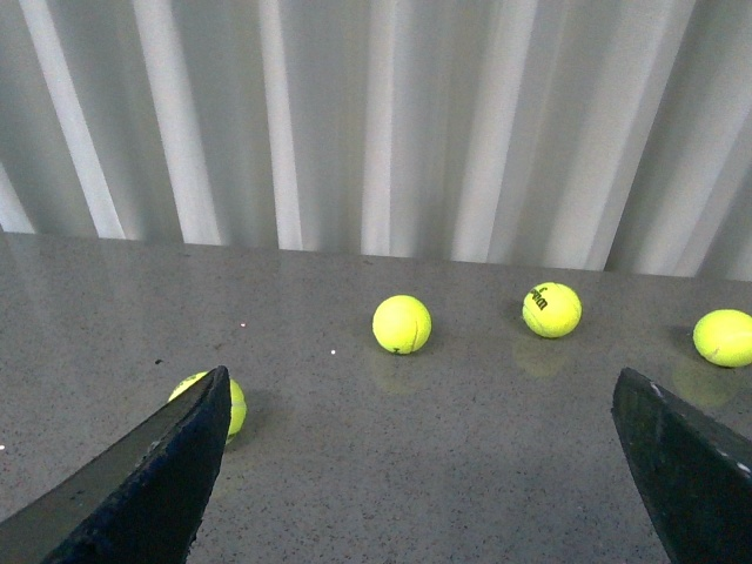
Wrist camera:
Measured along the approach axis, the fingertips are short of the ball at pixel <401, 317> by 36.0 cm.
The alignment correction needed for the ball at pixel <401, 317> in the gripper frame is 2.0 cm to the right and 22.0 cm down.
